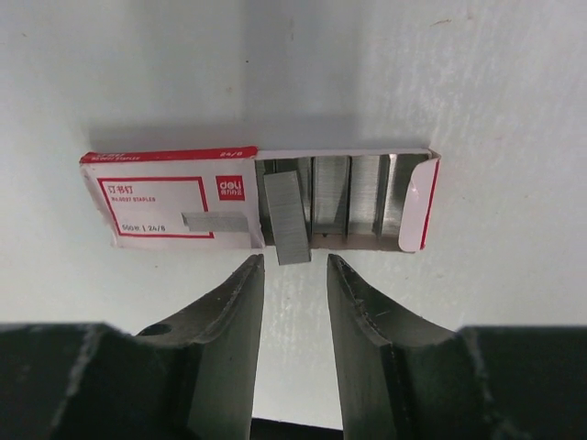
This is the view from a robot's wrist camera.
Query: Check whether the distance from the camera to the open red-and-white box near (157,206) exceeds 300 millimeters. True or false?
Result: False
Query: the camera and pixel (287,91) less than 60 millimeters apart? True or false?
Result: False
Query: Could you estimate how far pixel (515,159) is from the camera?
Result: About 123 millimeters
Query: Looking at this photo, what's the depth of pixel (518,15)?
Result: About 102 millimeters
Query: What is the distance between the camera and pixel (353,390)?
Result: About 78 millimeters
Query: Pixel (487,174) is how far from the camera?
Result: About 127 millimeters
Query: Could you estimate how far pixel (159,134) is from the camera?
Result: About 132 millimeters
